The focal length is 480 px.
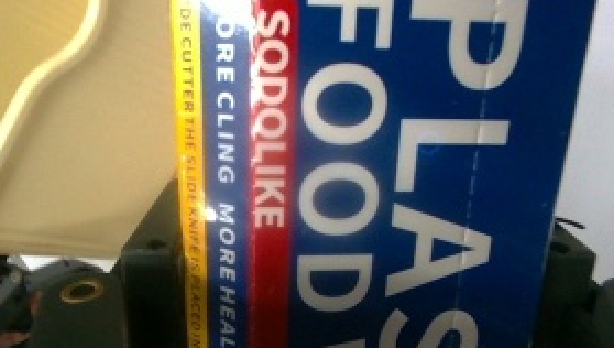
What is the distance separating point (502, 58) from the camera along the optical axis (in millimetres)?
63

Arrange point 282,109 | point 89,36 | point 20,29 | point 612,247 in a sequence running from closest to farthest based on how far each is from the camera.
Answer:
point 282,109, point 612,247, point 89,36, point 20,29

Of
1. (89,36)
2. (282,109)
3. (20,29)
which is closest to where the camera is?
(282,109)

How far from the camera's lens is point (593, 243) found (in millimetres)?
247

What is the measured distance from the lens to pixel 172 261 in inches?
2.87

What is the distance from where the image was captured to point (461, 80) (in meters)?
0.063

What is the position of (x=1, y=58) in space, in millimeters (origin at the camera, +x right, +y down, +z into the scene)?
(-267, -101, 405)

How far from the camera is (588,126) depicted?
0.260 metres

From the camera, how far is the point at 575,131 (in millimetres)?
263

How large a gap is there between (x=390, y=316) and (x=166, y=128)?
0.342 m

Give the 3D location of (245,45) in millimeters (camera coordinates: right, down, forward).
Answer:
(-8, -16, 59)

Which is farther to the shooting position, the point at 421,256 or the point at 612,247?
the point at 612,247

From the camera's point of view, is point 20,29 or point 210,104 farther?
point 20,29

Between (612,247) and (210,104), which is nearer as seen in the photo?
(210,104)

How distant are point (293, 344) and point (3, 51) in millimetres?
444

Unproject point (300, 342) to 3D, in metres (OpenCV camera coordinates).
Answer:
(-0.001, 0.025, 0.071)

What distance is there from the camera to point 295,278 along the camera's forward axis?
0.068 metres

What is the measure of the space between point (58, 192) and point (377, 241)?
0.331m

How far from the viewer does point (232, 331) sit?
2.76 inches

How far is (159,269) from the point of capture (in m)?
0.072

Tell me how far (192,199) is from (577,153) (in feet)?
0.828

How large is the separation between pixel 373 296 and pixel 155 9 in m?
0.305

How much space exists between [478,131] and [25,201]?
341mm
